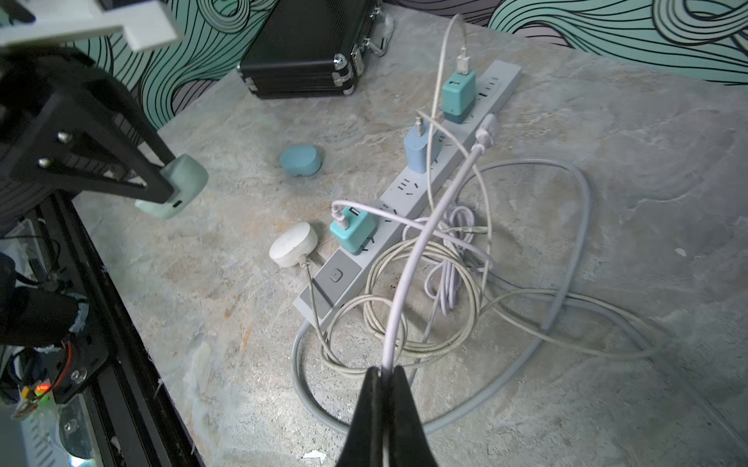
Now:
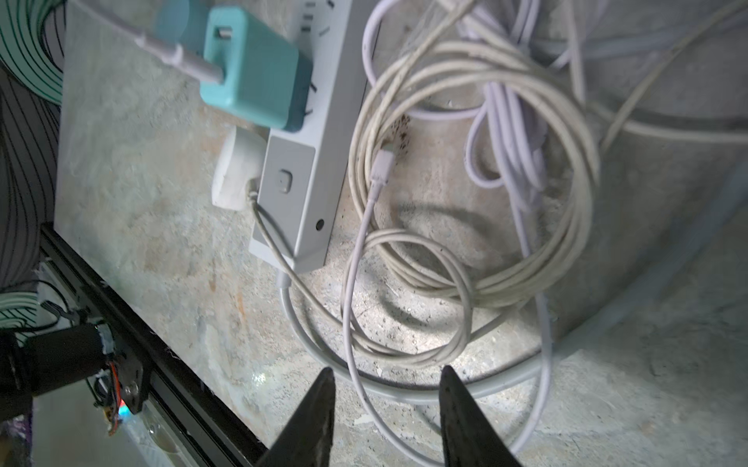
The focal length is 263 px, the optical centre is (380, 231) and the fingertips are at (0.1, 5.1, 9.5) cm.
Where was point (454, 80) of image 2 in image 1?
[432, 253]
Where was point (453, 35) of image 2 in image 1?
[437, 240]
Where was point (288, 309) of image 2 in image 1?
[294, 352]
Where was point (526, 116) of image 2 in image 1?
[455, 276]
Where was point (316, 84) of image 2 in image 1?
[375, 239]
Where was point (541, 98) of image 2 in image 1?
[464, 274]
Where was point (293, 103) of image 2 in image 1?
[362, 244]
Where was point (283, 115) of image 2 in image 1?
[356, 248]
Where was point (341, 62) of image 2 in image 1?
[391, 235]
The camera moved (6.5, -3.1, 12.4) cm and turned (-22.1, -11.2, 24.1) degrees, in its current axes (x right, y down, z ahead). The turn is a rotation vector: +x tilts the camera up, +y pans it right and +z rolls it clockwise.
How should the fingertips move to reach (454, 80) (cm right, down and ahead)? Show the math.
Same point in image 1: (432, 253)
Lens distortion: small, but non-square pixels can throw off triangulation
Estimated depth ≈ 11.8 cm
Right of the camera ≈ 3.3 cm
Down from the camera ≈ -6.3 cm
From the fingertips = (right, down, depth) - fingertips = (3.3, -6.3, 11.8) - (0.1, 5.1, 9.5) = (3.2, -11.4, 2.3) cm
Between the fingers? no
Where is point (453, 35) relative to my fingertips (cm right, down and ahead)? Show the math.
Same point in image 1: (437, 240)
Lens distortion: small, but non-square pixels can throw off triangulation
Estimated depth ≈ 11.5 cm
Right of the camera ≈ 3.2 cm
Down from the camera ≈ -8.0 cm
From the fingertips = (right, down, depth) - fingertips = (3.2, -8.0, 11.5) - (0.1, 5.1, 9.5) = (3.1, -13.1, 2.0) cm
Between the fingers? no
